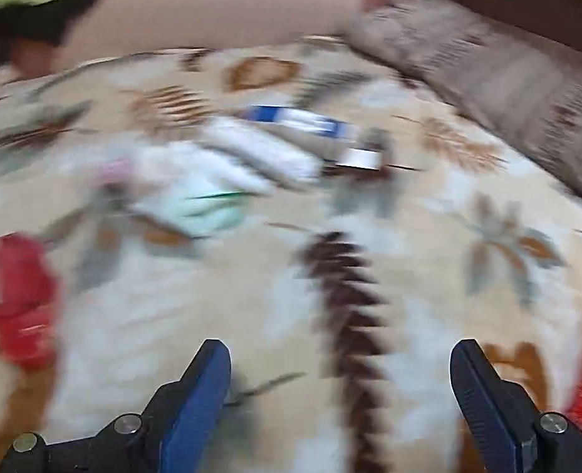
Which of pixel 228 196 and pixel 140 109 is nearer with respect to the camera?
pixel 228 196

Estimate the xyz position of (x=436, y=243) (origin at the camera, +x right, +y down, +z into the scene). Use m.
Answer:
(0.134, 0.006, 0.340)

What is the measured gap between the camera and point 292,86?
1.743 feet

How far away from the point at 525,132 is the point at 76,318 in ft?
2.083

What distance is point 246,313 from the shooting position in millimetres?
257

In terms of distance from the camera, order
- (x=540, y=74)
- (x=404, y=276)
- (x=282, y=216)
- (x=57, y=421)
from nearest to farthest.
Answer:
1. (x=57, y=421)
2. (x=404, y=276)
3. (x=282, y=216)
4. (x=540, y=74)

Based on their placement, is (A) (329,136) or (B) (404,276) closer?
(B) (404,276)

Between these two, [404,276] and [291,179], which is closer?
[404,276]

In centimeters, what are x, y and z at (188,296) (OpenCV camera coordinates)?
(-7.2, 4.0, 25.9)

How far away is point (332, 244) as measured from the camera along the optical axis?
32.1 cm

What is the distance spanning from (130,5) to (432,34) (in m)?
0.569

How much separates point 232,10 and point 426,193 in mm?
494

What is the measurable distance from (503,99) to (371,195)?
379 mm

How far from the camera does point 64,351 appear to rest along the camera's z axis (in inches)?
8.10

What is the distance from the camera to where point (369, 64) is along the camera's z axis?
0.653 meters

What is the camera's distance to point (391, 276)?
300 mm

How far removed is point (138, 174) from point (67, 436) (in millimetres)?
215

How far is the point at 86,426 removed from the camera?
0.575ft

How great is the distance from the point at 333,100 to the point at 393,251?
0.281 meters

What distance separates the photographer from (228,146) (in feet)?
1.140

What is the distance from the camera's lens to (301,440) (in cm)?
19.9

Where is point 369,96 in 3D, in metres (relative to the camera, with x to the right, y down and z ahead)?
(0.112, -0.208, 0.537)

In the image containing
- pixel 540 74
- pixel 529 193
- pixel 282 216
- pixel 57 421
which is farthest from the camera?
pixel 540 74
